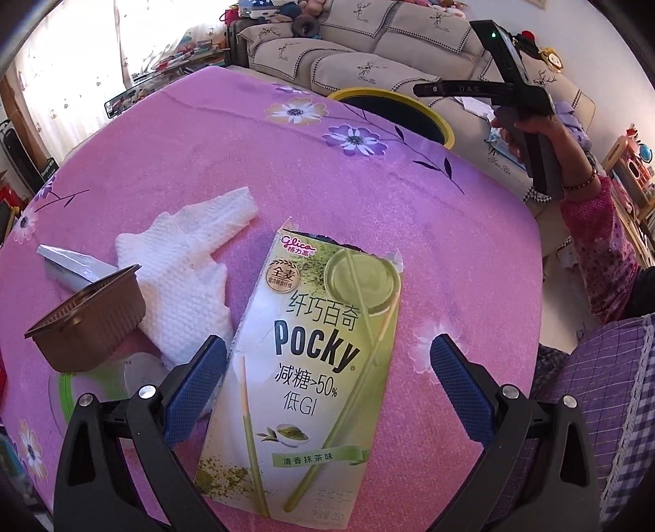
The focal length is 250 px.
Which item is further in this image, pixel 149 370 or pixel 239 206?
pixel 239 206

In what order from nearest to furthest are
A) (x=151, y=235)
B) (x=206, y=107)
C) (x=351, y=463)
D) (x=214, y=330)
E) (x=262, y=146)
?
(x=351, y=463)
(x=214, y=330)
(x=151, y=235)
(x=262, y=146)
(x=206, y=107)

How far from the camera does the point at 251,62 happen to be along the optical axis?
151.9 cm

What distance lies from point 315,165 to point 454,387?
195 mm

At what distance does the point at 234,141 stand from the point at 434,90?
0.751ft

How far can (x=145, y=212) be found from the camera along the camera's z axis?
0.17m

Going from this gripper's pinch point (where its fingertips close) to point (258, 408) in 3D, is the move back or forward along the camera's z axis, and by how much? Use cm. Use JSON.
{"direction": "back", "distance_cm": 3.3}

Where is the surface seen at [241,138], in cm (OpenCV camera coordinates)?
(-8.5, -13.4, 22.2)

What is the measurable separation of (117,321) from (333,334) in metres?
0.11

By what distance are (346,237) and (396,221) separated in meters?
0.04

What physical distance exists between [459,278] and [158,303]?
201 mm

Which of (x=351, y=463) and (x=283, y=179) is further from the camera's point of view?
(x=283, y=179)

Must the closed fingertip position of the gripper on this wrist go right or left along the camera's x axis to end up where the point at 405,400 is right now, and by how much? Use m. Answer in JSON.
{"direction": "right", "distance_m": 0.046}

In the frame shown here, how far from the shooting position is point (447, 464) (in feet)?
0.35

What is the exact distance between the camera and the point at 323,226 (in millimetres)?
177

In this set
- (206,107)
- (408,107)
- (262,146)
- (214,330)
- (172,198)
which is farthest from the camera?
(408,107)

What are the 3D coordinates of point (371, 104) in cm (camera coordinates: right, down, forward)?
(9.6, -34.0, 43.0)

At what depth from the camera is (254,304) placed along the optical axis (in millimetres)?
120

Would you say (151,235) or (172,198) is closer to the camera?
(151,235)

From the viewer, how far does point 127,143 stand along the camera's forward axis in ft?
0.69

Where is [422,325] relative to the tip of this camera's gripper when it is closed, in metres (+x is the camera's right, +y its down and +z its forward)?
(0.062, 0.001, 0.018)

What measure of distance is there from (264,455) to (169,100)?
413 mm

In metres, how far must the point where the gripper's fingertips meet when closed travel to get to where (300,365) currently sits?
0.03

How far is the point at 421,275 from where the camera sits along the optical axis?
0.544ft

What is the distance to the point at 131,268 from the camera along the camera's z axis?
0.344ft

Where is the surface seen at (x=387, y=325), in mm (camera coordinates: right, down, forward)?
(32, 29, 126)

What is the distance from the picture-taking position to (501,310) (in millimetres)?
158
